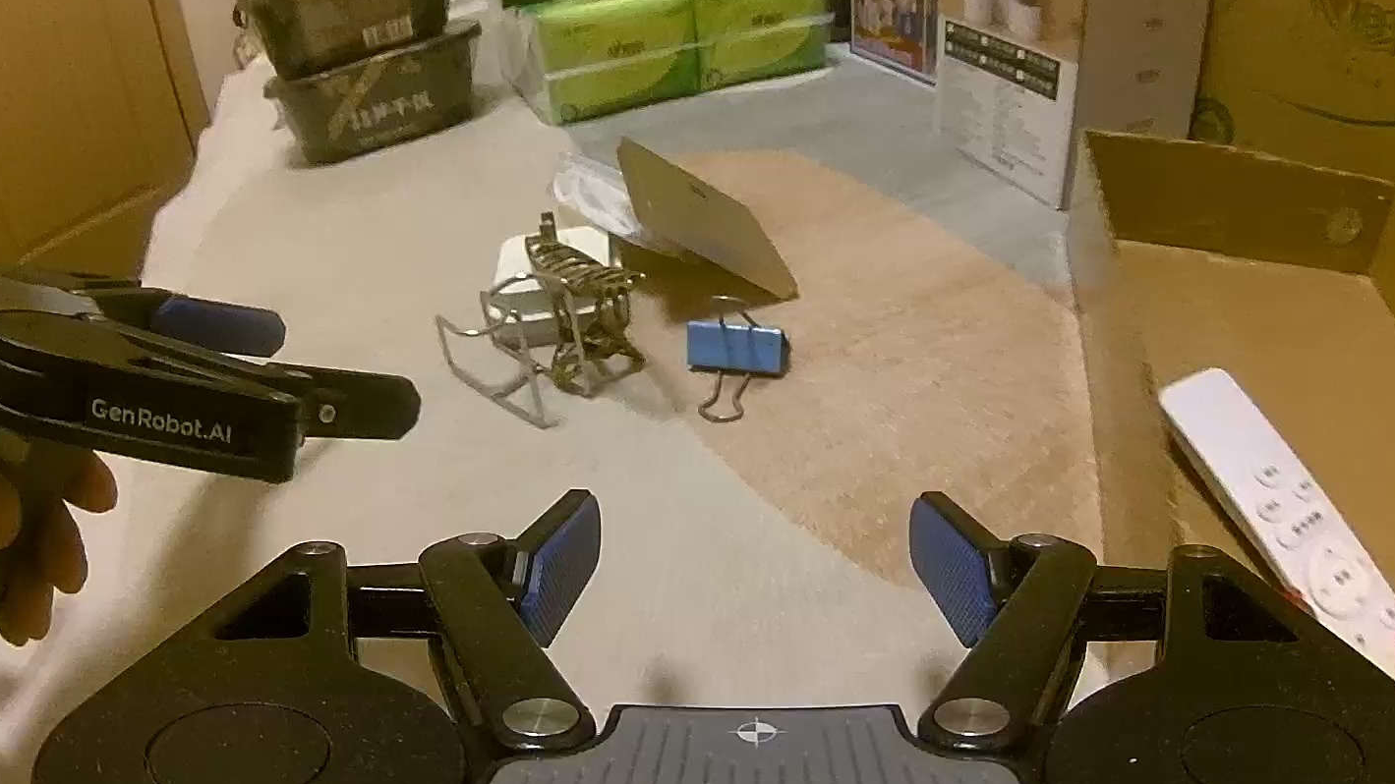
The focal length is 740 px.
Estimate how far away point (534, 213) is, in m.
0.44
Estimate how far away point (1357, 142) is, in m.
0.32
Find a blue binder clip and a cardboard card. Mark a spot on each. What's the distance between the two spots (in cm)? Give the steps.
Blue binder clip: pixel (721, 347), depth ≈ 30.2 cm
Cardboard card: pixel (677, 205), depth ≈ 34.3 cm
Difference in the image plane ≈ 6.9 cm
Depth difference = 34.3 − 30.2 = 4.1 cm
Distance = √(difference in the image plane² + depth difference²) = √(6.9² + 4.1²) = 8.0 cm
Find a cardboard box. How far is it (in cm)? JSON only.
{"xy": [1076, 1], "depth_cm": 34.1}
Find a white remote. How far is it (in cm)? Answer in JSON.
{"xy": [1256, 476], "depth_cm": 21.3}
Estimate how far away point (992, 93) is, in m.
0.43
